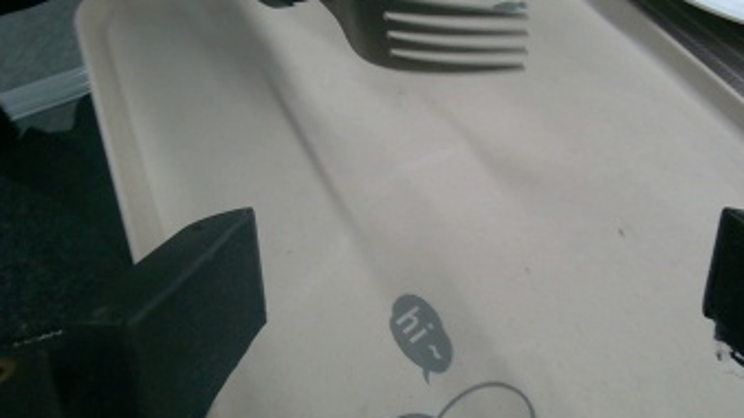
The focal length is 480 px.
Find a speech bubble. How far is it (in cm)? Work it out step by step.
Location: (414, 324)
Edge pixels: (399, 300), (445, 370)
Size in the image = √((445 - 399)² + (370 - 300)²) = 84 px
Physical size ≈ 3.1 cm
Depth = focal length · physical size / size in the image = 480 · 3.1 / 84 = 17.7 cm
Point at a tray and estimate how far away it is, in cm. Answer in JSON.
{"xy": [489, 205], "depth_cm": 20.8}
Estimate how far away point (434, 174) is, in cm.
21.6
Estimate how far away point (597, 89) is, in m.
0.24
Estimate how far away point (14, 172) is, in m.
0.28
